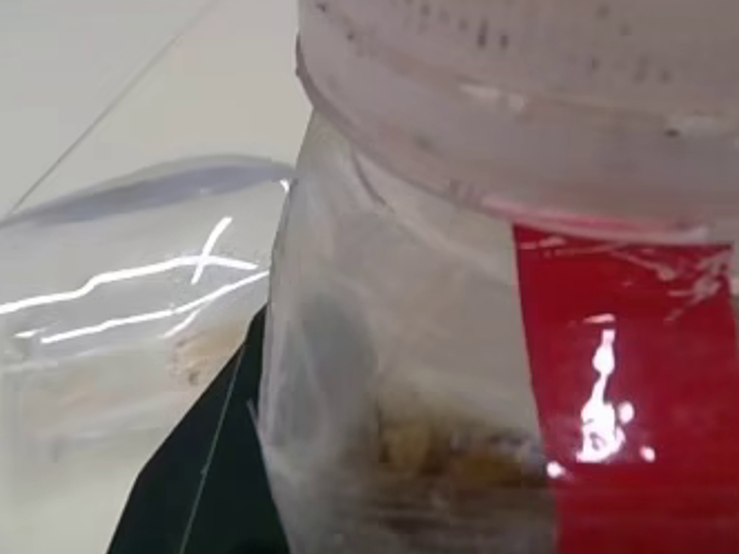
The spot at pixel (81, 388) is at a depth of 24.9 centimeters.
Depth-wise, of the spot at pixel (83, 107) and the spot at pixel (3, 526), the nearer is the spot at pixel (3, 526).
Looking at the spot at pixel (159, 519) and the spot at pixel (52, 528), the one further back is the spot at pixel (52, 528).
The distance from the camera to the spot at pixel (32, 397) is 25.1 centimeters.
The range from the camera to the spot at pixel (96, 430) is 24.8 centimeters.
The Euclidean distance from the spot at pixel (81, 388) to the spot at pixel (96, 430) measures 1.2 centimeters.
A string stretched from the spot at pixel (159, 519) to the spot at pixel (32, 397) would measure 19.9 centimeters.
